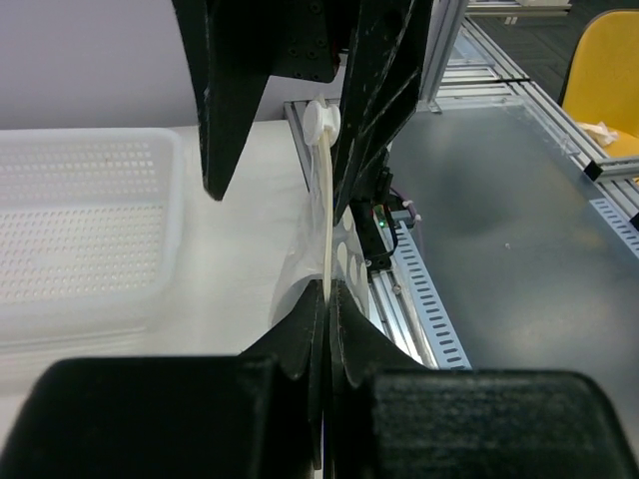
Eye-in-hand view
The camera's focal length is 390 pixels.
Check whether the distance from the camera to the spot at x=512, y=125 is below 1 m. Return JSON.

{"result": true}

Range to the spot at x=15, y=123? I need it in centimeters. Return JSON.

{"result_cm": 65.0}

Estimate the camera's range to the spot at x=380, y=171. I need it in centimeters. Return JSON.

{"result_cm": 46.3}

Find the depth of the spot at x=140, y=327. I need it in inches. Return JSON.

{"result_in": 17.9}

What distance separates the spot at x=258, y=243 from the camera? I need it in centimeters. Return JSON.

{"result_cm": 54.6}

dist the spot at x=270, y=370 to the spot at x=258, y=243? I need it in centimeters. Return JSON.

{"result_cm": 51.3}

